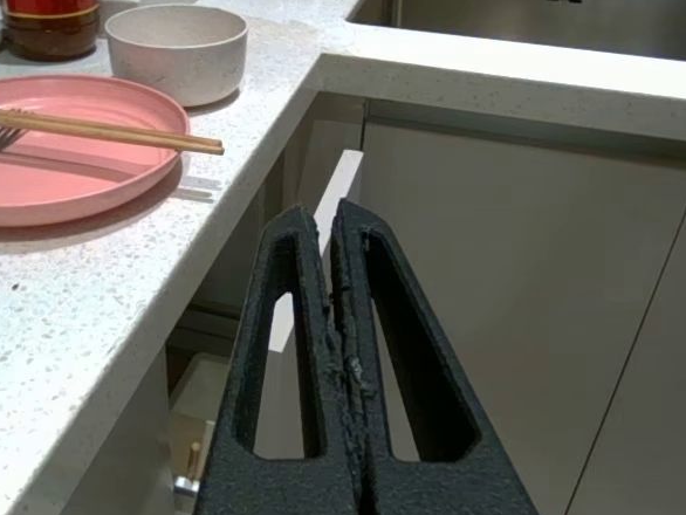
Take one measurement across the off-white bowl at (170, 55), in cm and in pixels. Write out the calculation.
Real span: about 10.4 cm
Edge pixels: (109, 55), (245, 55)
Apparent span = 245 - 109 = 136 px
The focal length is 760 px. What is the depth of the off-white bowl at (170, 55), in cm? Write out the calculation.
Distance = focal length * real span / apparent span = 760 * 10.4 / 136 = 58.1 cm
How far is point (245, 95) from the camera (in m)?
0.623
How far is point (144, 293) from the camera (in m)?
0.396
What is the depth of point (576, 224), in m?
0.781
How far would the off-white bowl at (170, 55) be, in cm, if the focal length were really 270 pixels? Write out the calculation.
Distance = focal length * real span / apparent span = 270 * 10.4 / 136 = 20.6 cm
